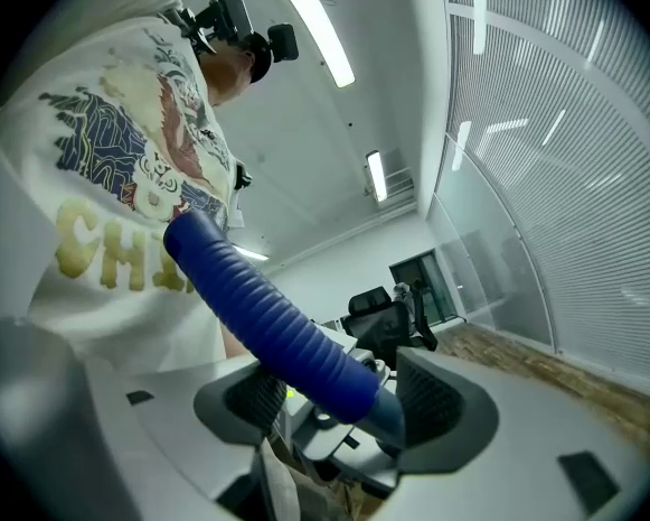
For the spot at pixel (311, 220) versus the spot at pixel (384, 156), closer to the camera is the spot at pixel (384, 156).
Given the spot at pixel (440, 232) and the spot at pixel (472, 356), the farther one from the lens is the spot at pixel (440, 232).
From the lens, the spot at pixel (382, 241) is about 4.02 meters away.
